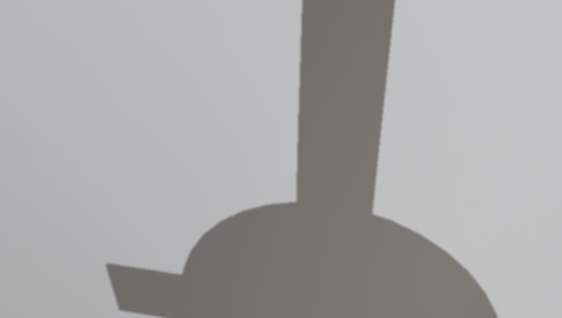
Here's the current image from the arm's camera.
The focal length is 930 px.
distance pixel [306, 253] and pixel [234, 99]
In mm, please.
Roughly 49 millimetres.
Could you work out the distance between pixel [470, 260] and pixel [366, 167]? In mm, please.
34 millimetres
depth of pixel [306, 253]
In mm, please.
The depth is 238 millimetres.
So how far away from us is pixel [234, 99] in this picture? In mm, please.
It's about 210 millimetres away.
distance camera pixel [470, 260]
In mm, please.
I'd say 213 millimetres.
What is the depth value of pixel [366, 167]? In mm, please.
That's 207 millimetres.
